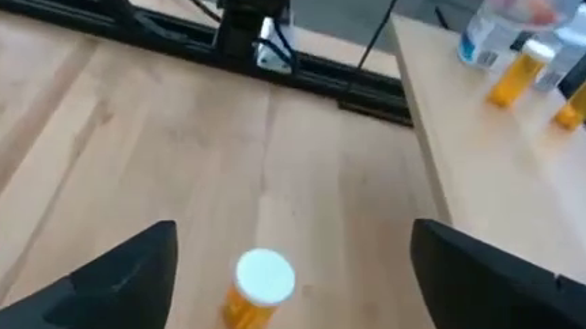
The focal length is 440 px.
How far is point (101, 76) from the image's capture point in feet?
1.68

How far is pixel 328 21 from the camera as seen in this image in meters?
2.67

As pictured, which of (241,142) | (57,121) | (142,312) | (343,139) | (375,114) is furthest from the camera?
(375,114)

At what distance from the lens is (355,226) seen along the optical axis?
0.48m

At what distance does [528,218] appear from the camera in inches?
13.15

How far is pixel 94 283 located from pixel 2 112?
0.45 meters

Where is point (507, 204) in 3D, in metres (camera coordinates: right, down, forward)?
(0.156, 0.029, 0.338)

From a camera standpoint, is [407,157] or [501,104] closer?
[501,104]

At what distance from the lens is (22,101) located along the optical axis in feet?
1.46

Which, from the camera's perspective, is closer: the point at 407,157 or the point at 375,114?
the point at 407,157

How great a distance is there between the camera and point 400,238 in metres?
0.49

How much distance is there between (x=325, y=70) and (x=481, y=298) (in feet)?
1.93

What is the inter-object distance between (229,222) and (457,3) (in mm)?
3442

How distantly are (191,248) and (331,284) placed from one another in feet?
0.44

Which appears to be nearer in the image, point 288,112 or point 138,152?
point 138,152

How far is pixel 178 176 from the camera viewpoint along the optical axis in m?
0.44

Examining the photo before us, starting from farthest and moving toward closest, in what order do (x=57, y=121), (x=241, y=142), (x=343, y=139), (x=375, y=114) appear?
(x=375, y=114), (x=343, y=139), (x=241, y=142), (x=57, y=121)

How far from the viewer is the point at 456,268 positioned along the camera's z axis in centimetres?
9.0

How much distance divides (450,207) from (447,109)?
0.13 metres

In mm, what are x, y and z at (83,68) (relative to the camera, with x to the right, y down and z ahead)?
(-256, -117, 512)

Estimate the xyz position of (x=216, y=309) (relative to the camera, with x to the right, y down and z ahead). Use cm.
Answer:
(-6.4, 12.0, 36.1)

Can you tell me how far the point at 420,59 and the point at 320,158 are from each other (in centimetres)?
15.9

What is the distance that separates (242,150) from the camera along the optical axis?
50.3cm
